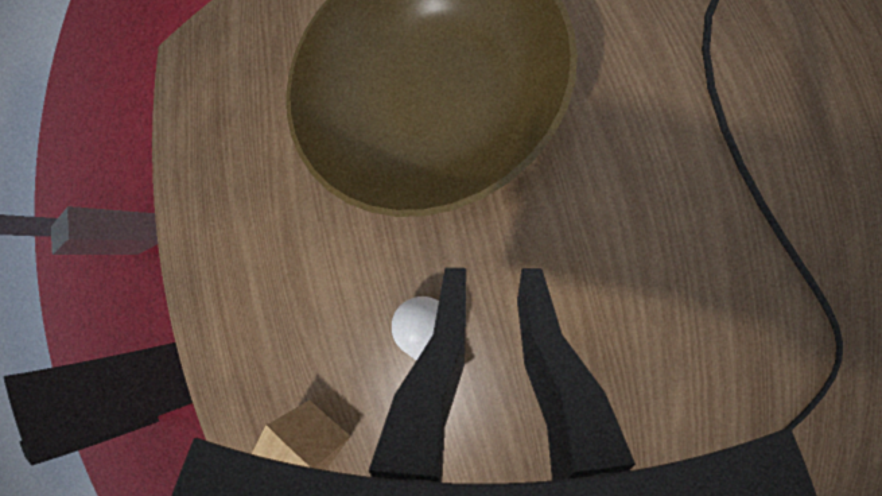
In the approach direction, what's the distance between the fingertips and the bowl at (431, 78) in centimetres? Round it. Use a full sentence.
For the fingertips to be even with the bowl, the arm must advance 11 centimeters.
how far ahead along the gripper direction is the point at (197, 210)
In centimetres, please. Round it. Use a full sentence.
Along the gripper's pointing direction, the point at (197, 210) lies ahead of the fingertips by 11 centimeters.
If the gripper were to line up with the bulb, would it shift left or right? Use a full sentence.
Compared with the jaws, the bulb is off to the left.
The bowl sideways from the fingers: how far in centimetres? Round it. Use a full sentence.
The left-right offset of the bowl with respect to the end effector is 3 centimeters to the left.
